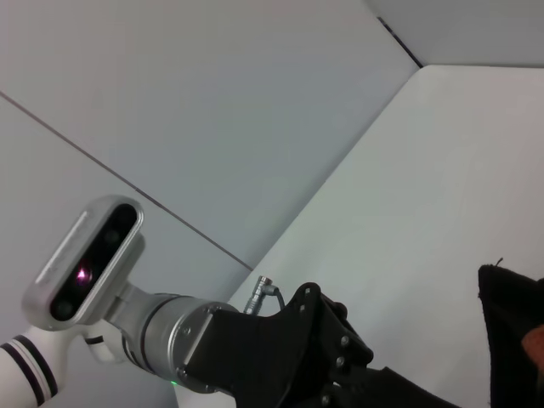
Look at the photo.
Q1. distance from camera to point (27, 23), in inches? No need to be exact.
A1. ~22 in

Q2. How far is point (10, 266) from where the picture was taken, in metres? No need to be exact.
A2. ~0.61 m

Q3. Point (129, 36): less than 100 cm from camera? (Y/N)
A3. Y

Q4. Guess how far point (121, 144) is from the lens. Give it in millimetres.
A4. ~627 mm

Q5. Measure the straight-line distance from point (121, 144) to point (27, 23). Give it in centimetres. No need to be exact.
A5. ~16 cm

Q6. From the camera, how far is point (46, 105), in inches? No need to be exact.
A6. ~23 in

